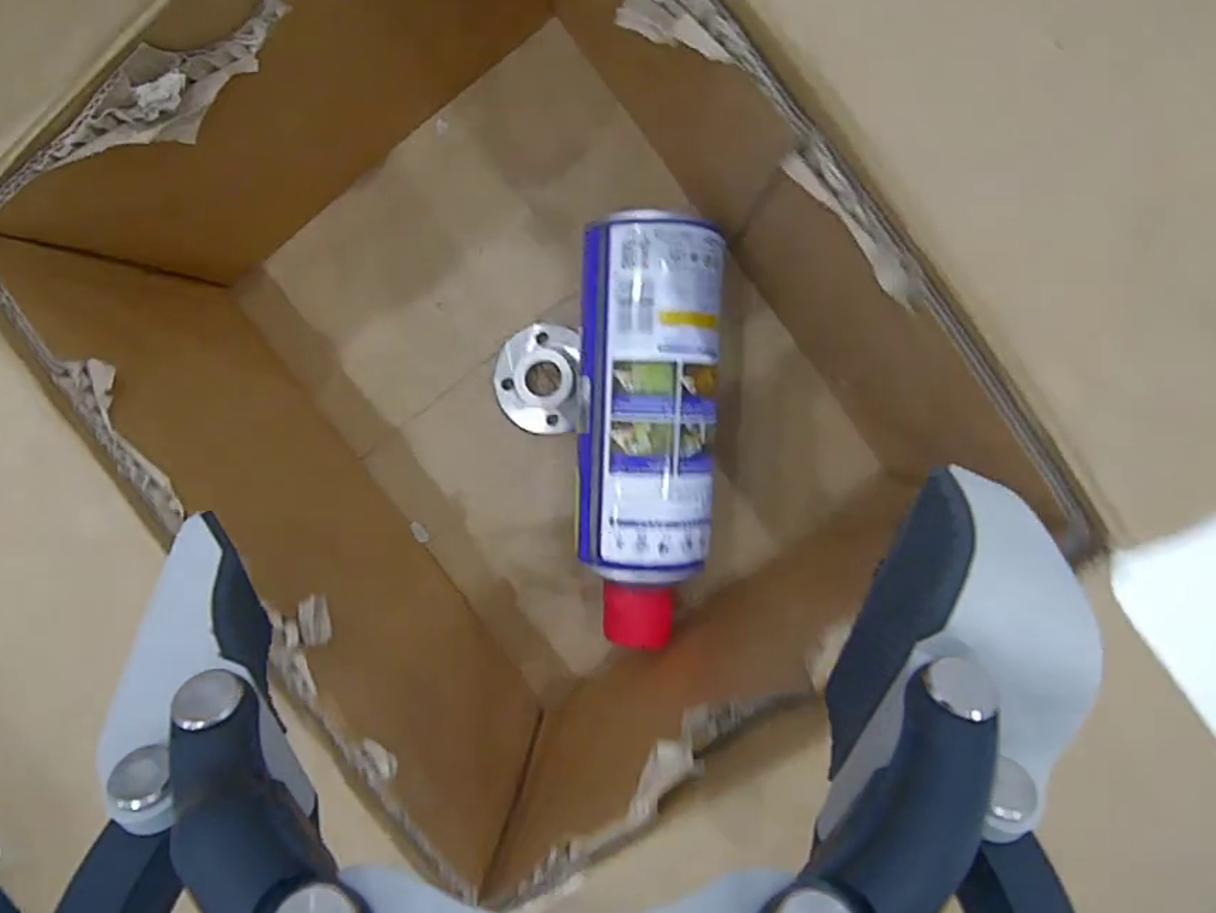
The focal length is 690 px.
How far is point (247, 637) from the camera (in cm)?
9.6
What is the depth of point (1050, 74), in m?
0.166
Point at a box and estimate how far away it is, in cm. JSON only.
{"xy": [133, 345], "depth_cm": 26.1}
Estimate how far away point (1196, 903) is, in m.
0.185
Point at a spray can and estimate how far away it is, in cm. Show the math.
Location: (648, 392)
Edge pixels: (630, 649), (657, 210)
Size in the image = sqrt((657 - 630)^2 + (649 - 210)^2) = 440 px
Physical size: about 19.7 cm
Distance = focal length * physical size / size in the image = 690 * 19.7 / 440 = 30.9 cm
